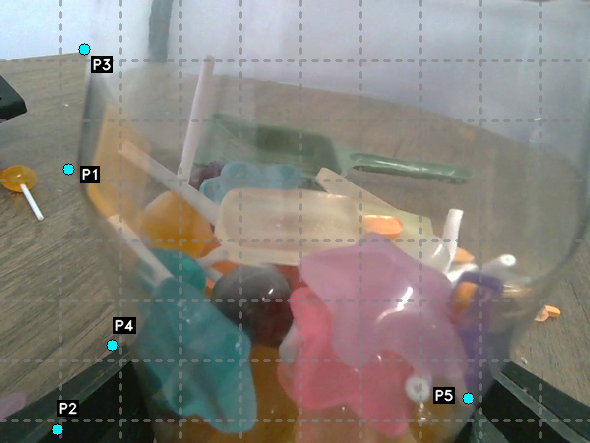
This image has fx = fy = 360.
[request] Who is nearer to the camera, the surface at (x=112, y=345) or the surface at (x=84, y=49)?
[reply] It looks like the surface at (x=112, y=345) is nearer.
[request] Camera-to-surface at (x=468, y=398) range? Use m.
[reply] Its depth is about 0.073 m.
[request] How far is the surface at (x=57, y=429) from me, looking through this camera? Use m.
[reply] Somewhere near 0.054 m.
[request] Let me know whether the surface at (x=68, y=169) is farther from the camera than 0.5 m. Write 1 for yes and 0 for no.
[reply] 0
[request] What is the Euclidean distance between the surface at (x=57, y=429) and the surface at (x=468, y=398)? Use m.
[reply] The distance is about 0.074 m.
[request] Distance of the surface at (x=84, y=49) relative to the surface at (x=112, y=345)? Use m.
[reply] I'd say 0.582 m.
